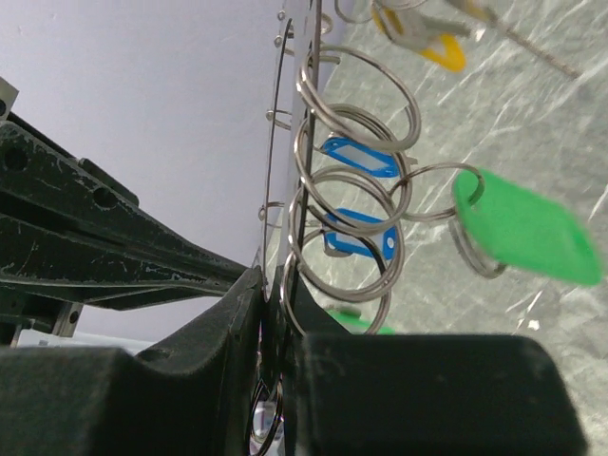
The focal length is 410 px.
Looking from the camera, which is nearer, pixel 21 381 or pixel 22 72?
pixel 21 381

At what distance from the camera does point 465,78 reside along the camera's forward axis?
0.384 metres

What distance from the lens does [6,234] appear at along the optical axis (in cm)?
12.8

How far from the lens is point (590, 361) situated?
0.794ft

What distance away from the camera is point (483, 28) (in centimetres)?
37.4

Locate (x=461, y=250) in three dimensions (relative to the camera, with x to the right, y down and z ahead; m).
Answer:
(0.129, 0.018, 0.344)

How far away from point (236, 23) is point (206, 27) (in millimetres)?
45

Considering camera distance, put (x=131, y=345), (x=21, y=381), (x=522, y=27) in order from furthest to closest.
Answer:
(x=131, y=345) > (x=522, y=27) > (x=21, y=381)

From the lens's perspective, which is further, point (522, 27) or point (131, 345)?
point (131, 345)

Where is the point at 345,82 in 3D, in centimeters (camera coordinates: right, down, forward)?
(6.1, -21.7, 61.5)

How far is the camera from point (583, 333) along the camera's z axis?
24.8cm

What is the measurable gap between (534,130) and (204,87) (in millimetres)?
497

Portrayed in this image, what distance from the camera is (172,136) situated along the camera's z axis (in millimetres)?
667

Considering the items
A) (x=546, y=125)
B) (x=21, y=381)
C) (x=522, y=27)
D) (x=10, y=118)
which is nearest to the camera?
(x=21, y=381)

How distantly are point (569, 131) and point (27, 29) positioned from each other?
0.653m

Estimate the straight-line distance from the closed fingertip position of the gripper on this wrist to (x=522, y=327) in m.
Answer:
0.215

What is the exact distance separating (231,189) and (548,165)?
0.541m

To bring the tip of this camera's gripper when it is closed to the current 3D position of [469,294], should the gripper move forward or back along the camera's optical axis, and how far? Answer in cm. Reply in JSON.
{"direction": "forward", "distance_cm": 18.2}

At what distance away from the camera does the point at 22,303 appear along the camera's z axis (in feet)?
0.515

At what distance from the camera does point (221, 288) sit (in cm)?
18.3

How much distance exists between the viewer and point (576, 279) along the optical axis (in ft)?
0.824

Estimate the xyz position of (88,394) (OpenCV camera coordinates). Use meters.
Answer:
(-0.016, 0.013, 0.031)

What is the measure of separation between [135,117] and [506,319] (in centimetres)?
58.4

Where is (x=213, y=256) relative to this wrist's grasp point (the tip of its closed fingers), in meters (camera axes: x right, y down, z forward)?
(-0.029, -0.006, 0.032)

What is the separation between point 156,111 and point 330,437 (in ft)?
2.252

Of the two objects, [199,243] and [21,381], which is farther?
[199,243]

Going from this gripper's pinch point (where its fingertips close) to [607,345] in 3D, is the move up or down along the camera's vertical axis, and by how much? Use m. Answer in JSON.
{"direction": "down", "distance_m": 0.048}
